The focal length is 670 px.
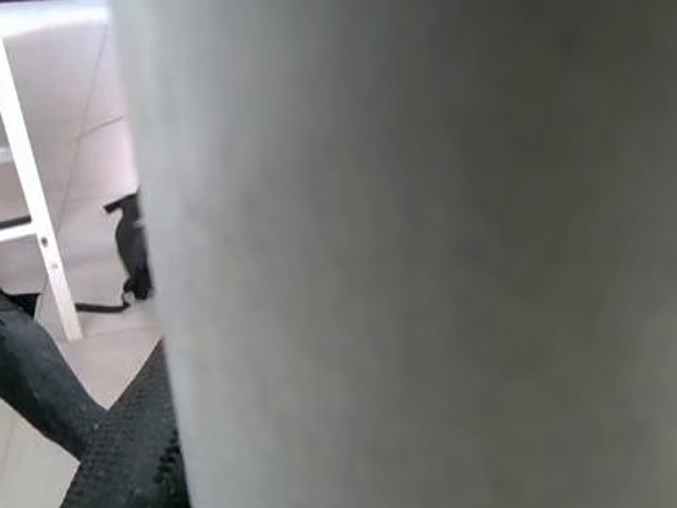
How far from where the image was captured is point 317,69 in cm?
4.6

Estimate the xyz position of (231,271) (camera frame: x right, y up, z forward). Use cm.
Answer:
(-0.9, -0.1, 5.6)

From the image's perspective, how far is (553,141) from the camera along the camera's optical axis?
4.6 centimetres

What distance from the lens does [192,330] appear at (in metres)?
0.062

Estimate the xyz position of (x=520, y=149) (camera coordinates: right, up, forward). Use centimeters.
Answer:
(1.3, 0.7, 4.6)

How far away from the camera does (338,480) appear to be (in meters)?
0.061

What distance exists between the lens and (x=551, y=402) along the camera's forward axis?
0.055 metres

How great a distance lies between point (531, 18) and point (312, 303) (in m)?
0.027

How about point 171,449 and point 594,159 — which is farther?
point 171,449

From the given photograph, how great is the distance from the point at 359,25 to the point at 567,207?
0.020 meters

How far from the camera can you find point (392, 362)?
55 mm

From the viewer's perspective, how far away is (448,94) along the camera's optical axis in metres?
0.045

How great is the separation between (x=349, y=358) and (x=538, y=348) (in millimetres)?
15

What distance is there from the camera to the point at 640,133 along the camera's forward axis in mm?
46

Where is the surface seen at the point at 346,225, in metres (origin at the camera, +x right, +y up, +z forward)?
(0.001, 0.002, 0.051)

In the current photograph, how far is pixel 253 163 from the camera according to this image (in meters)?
0.051

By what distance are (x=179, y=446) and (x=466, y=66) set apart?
0.048 metres

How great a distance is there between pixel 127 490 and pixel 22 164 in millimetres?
1048

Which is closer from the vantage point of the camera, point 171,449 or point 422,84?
point 422,84
